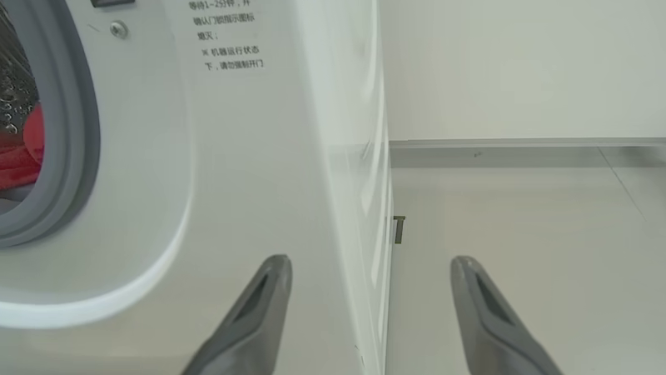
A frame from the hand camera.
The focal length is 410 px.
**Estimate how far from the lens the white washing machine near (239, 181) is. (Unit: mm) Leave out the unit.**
244

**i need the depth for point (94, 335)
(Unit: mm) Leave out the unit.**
344

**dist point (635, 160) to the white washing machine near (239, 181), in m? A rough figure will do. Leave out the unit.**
0.92

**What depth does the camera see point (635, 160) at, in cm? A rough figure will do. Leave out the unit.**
85

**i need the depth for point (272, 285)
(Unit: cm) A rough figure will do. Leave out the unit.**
10

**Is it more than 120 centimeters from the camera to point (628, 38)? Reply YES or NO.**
NO

